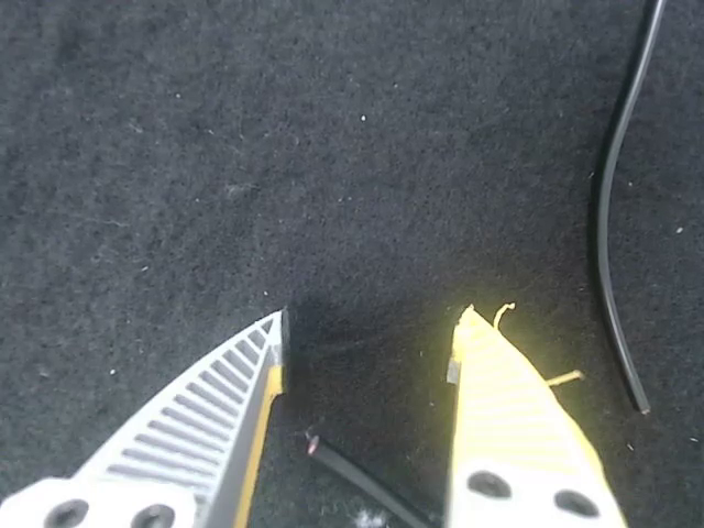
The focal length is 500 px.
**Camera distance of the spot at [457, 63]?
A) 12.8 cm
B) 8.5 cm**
A) 12.8 cm

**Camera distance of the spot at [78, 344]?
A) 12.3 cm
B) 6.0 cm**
A) 12.3 cm

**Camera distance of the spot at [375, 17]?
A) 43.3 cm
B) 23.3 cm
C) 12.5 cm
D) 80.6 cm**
C) 12.5 cm

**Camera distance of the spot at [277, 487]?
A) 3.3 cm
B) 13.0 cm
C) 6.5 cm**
B) 13.0 cm

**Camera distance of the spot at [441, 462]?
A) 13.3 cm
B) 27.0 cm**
A) 13.3 cm

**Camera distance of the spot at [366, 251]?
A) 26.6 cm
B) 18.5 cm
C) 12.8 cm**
C) 12.8 cm

